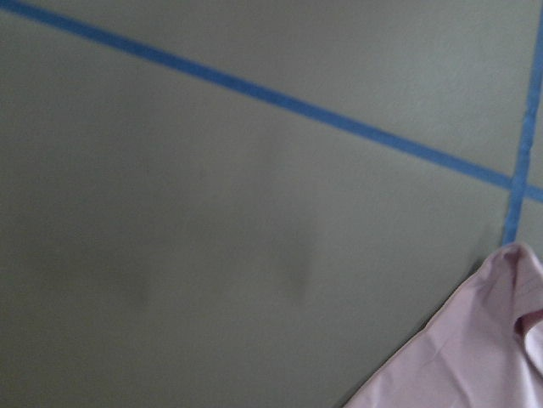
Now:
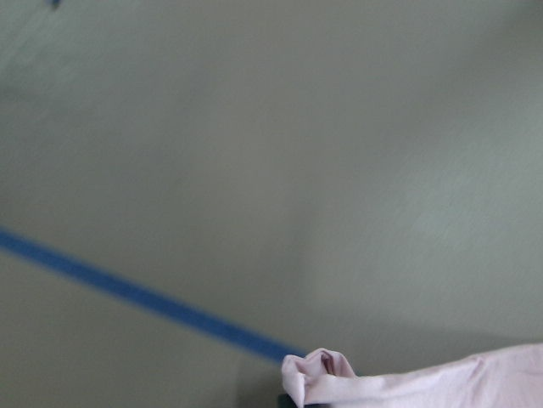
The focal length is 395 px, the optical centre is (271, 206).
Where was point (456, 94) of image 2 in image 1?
out of view
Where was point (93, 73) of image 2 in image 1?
out of view
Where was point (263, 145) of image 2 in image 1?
out of view
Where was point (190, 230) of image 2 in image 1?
out of view
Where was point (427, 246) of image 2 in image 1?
out of view
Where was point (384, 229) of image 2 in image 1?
out of view
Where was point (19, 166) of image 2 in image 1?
out of view
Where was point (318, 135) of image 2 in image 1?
out of view
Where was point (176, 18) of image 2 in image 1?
out of view
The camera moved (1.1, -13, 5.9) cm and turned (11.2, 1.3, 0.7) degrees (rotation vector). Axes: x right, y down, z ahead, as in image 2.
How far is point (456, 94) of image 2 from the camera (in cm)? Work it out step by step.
In image 1: out of view, so can't triangulate
Depth ≈ 27.6 cm
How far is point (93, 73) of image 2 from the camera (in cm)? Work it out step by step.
In image 1: out of view, so can't triangulate
Depth ≈ 25.2 cm
